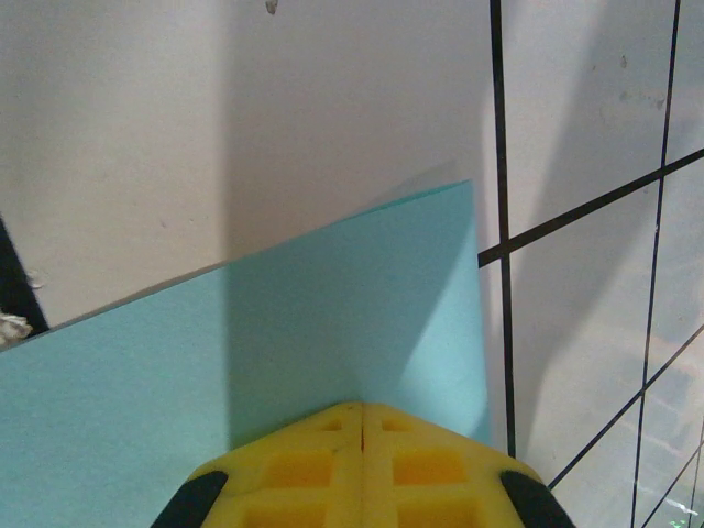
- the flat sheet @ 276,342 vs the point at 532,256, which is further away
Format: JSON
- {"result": "point at 532,256"}
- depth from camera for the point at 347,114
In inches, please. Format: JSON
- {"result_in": 3.1}
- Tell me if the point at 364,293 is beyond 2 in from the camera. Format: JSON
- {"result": true}
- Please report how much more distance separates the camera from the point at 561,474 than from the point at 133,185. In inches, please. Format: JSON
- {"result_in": 4.1}
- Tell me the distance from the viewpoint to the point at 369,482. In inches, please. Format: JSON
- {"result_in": 2.5}
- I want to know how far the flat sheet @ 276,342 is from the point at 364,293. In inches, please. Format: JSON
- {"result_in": 0.8}
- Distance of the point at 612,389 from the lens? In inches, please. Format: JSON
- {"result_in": 7.0}
